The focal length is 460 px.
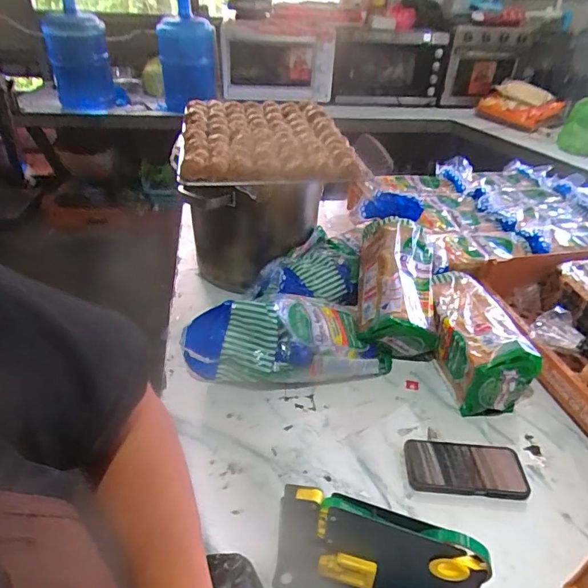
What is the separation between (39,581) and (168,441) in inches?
6.71

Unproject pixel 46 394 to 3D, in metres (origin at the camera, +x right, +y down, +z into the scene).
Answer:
(-0.151, 0.061, 0.279)

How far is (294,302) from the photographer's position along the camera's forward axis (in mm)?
809

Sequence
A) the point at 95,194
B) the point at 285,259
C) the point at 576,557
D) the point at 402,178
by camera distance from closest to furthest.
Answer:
the point at 576,557, the point at 285,259, the point at 402,178, the point at 95,194

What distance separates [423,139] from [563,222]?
1.503 metres

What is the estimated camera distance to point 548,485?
2.149 feet

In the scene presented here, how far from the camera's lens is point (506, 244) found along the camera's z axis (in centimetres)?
102.9

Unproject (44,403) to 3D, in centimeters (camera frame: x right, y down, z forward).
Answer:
(-15.2, 6.7, 27.9)

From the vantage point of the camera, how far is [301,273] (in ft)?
2.920

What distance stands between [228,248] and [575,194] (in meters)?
0.996

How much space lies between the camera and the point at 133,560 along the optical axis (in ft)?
1.136

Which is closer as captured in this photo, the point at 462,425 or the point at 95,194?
the point at 462,425

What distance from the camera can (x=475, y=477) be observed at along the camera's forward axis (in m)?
0.662

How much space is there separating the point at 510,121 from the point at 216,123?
7.165 feet

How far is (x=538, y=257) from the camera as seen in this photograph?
3.238 ft

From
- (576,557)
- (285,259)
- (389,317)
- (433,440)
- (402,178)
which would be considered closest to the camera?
(576,557)

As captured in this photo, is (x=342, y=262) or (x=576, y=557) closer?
(x=576, y=557)

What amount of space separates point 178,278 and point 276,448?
0.508 m

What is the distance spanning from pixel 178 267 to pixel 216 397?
42.2 centimetres

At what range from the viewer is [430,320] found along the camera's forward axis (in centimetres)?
80.9

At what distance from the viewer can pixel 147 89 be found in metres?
2.306

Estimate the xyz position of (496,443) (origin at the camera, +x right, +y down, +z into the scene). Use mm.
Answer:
(314, 232, 709)

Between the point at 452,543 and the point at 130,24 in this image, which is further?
the point at 130,24
